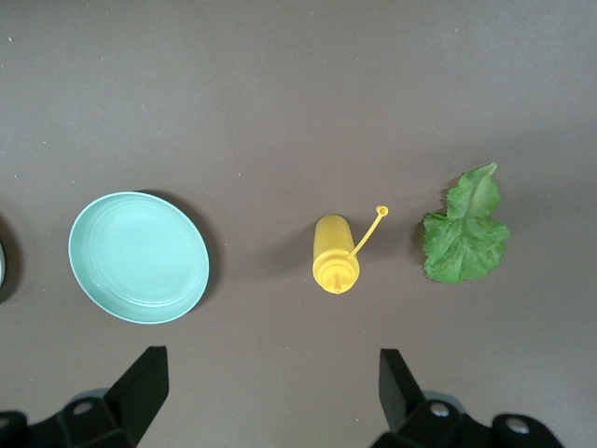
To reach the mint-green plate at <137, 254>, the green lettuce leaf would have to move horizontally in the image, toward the left.
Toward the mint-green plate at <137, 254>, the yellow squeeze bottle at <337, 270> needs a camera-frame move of 272mm to the left, 2mm up and 163mm forward.
